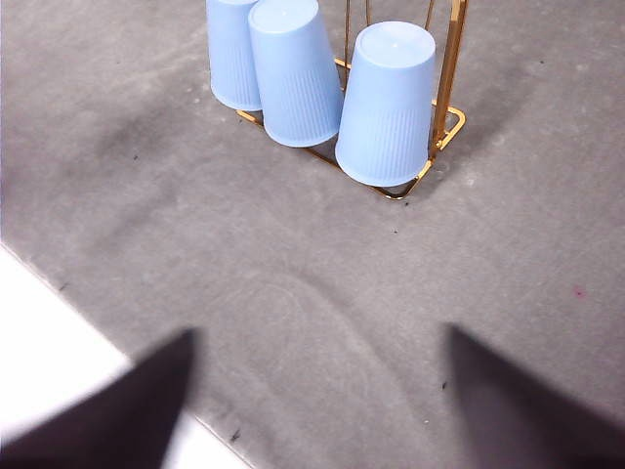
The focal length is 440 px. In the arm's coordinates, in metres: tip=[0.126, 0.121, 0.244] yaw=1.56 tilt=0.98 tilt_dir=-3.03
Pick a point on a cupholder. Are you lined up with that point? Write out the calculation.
Cupholder: at (449, 79)
Going straight down, the gripper lands at: (376, 456)
Offset right in the picture ~ 0.083 m
Offset up in the picture ~ 0.262 m
Picture right, in the arm's axes = (cos(yaw), sin(yaw)) = (cos(1.56), sin(1.56)) = (0.011, 1.000)
Picture up, in the arm's axes = (-sin(yaw), cos(yaw)) = (-1.000, 0.011)
Move = offset right * picture right + offset up * picture up = 0.083 * (0.011, 1.000) + 0.262 * (-1.000, 0.011) = (-0.261, 0.086) m
Target = tip + move = (0.126, 0.121) + (-0.261, 0.086) = (-0.135, 0.207) m
Distance to move = sqrt((-0.261)**2 + 0.086**2) = 0.275 m
Lined up (within 0.02 m)? 0.275 >= 0.02, so no
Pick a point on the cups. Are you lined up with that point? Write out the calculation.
Cups: at (386, 106)
Going straight down, the gripper lands at: (376, 456)
Offset right in the picture ~ 0.029 m
Offset up in the picture ~ 0.209 m
Picture right, in the arm's axes = (cos(yaw), sin(yaw)) = (cos(1.56), sin(1.56)) = (0.011, 1.000)
Picture up, in the arm's axes = (-sin(yaw), cos(yaw)) = (-1.000, 0.011)
Move = offset right * picture right + offset up * picture up = 0.029 * (0.011, 1.000) + 0.209 * (-1.000, 0.011) = (-0.209, 0.031) m
Target = tip + move = (0.126, 0.121) + (-0.209, 0.031) = (-0.083, 0.152) m
Distance to move = sqrt((-0.209)**2 + 0.031**2) = 0.211 m
Lined up (within 0.02 m)? 0.211 >= 0.02, so no
